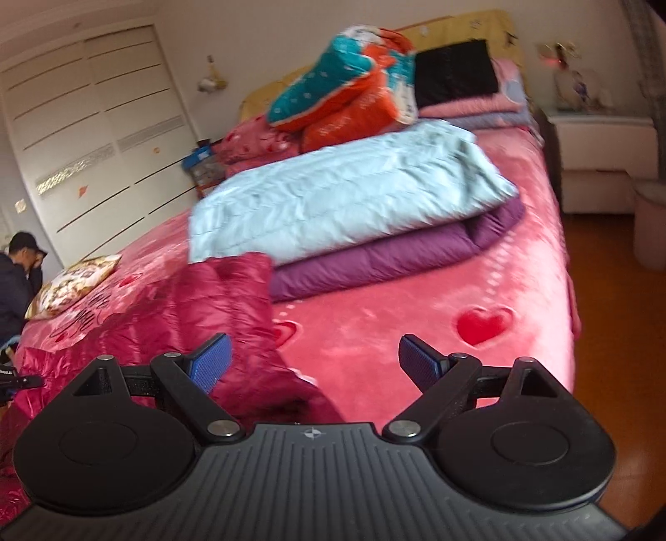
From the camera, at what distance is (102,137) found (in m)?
1.79

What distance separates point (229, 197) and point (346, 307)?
207 millimetres

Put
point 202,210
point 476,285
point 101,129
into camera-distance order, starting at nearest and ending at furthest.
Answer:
point 476,285, point 202,210, point 101,129

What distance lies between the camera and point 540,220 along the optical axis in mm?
359

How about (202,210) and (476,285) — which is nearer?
(476,285)

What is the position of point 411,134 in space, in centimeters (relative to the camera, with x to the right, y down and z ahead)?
(11.8, -18.3, 37.6)

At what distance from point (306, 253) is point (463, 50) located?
1187 millimetres

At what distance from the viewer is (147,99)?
2.04m

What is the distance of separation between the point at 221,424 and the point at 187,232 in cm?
97.2

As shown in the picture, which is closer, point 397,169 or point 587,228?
point 397,169

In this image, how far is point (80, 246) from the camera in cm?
175.8

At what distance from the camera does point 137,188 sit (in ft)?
6.87

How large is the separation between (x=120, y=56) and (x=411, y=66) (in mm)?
2415

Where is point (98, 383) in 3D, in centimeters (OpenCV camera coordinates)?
(-6.7, 3.4, 7.0)

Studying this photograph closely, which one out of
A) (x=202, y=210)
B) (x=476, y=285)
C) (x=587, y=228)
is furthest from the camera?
(x=587, y=228)

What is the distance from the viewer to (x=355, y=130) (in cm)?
110.9

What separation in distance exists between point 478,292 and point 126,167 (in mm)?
2570

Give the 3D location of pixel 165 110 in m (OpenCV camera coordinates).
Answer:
(-1.374, -1.405, 2.198)

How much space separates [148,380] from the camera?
0.269 ft

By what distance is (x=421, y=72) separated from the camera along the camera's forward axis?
100.1 centimetres

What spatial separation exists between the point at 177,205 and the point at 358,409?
2.60m

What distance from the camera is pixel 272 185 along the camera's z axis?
0.36 meters
